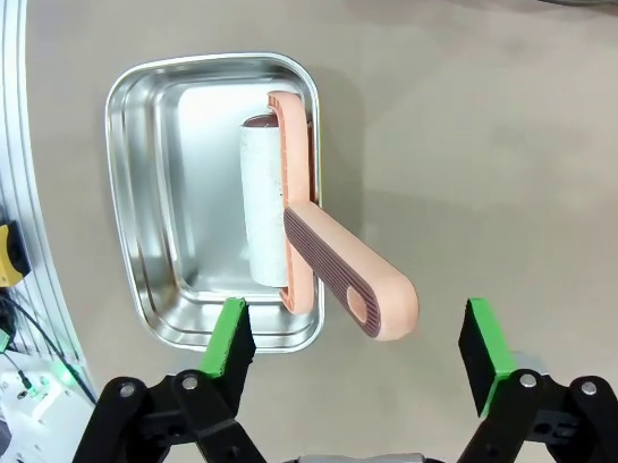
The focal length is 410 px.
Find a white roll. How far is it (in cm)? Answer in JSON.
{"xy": [261, 154], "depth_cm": 22.3}
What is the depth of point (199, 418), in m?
0.08
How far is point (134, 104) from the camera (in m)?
0.22
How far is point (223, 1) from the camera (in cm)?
23.6
